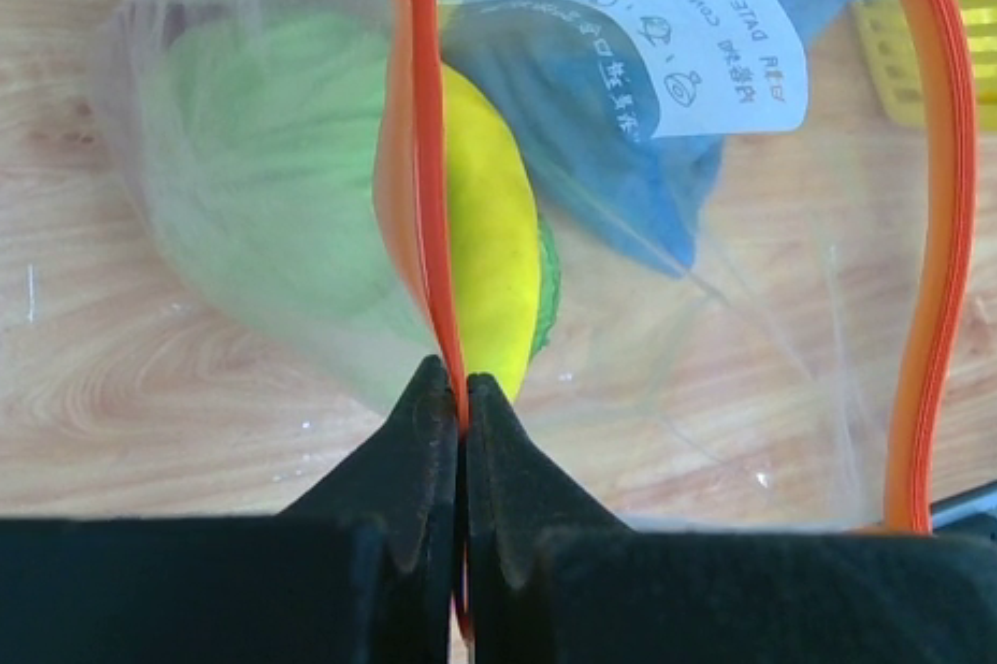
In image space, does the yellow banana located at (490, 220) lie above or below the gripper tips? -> above
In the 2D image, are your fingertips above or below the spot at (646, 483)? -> above
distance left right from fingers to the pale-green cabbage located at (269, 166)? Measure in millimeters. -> 54 millimeters to the left
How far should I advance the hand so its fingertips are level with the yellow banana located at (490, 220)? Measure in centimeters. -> approx. 10.4 centimeters
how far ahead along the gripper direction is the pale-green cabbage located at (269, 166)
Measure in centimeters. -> approx. 8.6 centimeters
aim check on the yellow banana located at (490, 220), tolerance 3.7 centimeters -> no
